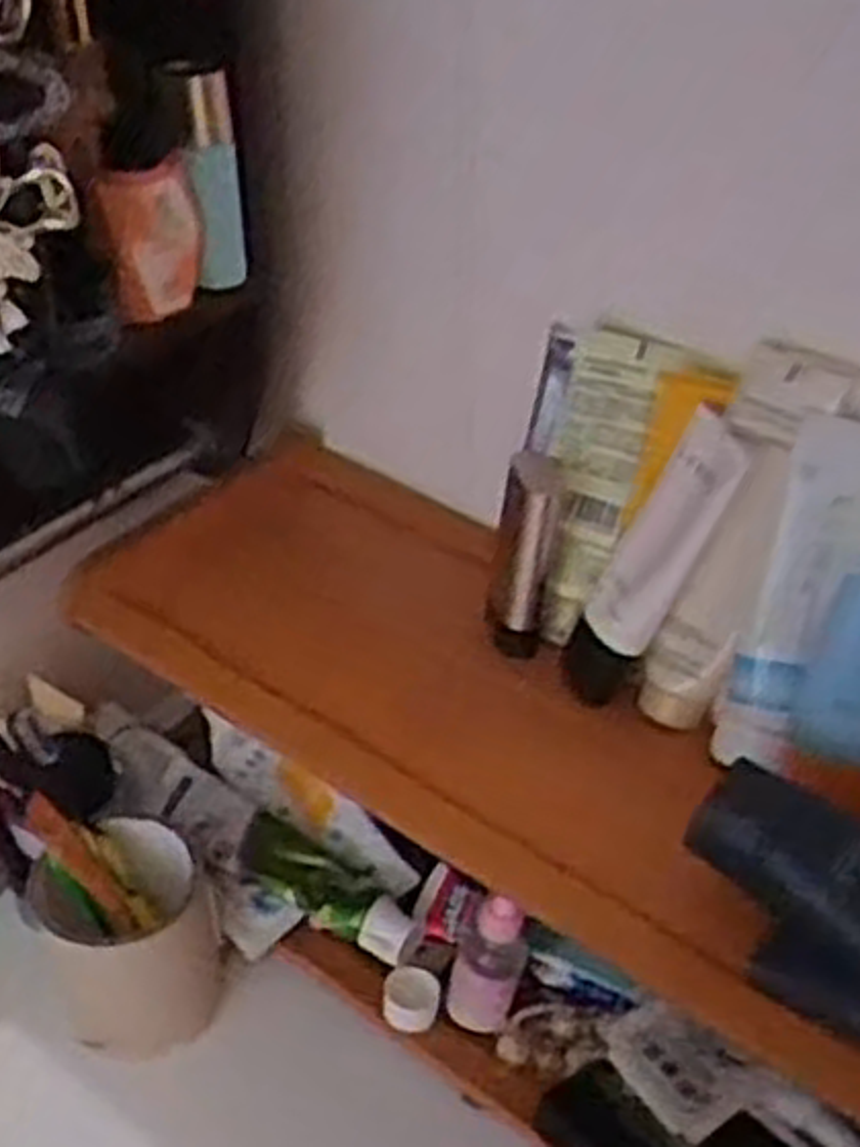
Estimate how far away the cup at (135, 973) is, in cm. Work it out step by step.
Edge pixels: (104, 821), (181, 1044)
Physical size ~ 12.2 cm
Apparent size = sqrt((181 - 104)**2 + (1044 - 821)**2) = 236 px
Focal length ~ 1430 px
Depth = focal length * physical size / apparent size = 1430 * 12.2 / 236 = 73.9 cm
